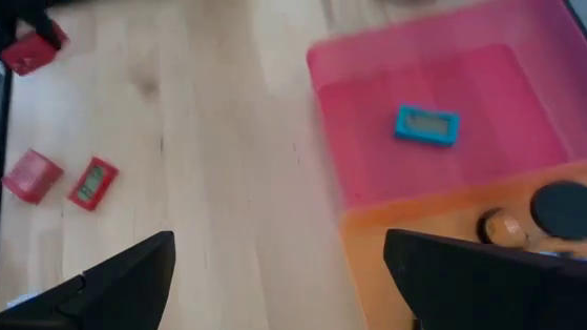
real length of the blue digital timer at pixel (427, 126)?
My estimate is 2.5 inches.

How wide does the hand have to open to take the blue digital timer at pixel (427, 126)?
About 1.5 inches across.

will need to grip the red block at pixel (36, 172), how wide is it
2.0 inches, roughly.

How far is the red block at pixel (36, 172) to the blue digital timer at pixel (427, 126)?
About 18.5 inches, straight-line.

